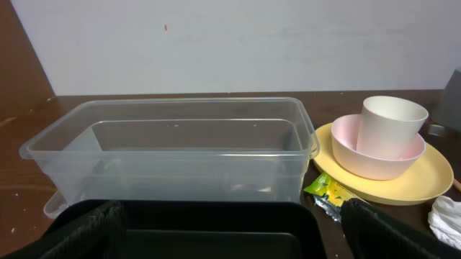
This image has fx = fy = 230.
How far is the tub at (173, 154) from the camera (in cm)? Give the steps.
Actual size: about 30.9 cm
Opposite edges: (19, 153), (316, 149)
Size in the image = sqrt((316 - 19)^2 + (153 - 149)^2) = 297 px
Depth = focal length * actual size / size in the image = 230 * 30.9 / 297 = 23.9 cm
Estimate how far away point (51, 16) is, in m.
0.548
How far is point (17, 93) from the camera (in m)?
0.557
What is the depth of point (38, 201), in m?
0.323
